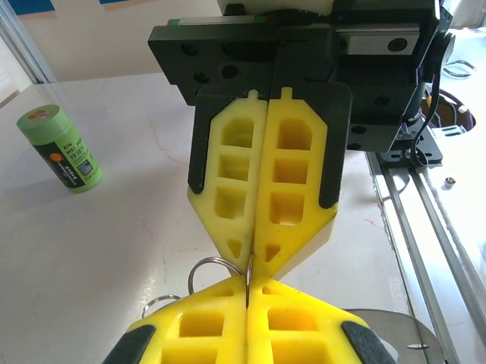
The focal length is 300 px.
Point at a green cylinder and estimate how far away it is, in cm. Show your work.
Location: (51, 133)
Endpoints: (45, 161), (78, 135)
Span in pixels = sqrt((78 - 45)^2 + (161 - 135)^2) = 42 px
Real span ≈ 4.9 cm
Distance from the camera = focal length * real span / span in pixels = 300 * 4.9 / 42 = 35.0 cm
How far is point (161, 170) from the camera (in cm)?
40.8
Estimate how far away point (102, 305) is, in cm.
28.0
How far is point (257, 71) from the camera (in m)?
0.107
